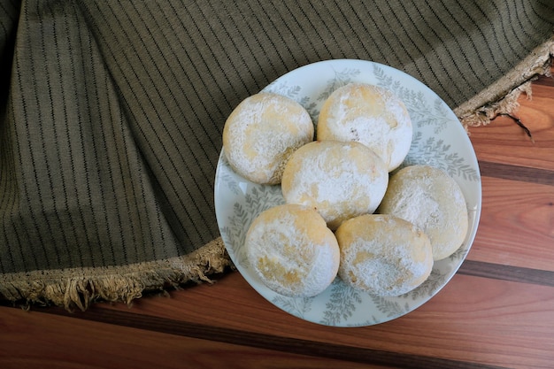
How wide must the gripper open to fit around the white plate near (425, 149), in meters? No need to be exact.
0.18 meters or so.
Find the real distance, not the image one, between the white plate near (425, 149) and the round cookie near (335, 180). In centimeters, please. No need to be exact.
Approximately 9 centimeters.
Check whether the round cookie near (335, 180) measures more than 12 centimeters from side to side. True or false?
False
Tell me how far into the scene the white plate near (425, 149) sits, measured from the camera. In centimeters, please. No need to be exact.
It's roughly 53 centimeters from the lens.
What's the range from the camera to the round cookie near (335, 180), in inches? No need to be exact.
Looks like 19 inches.
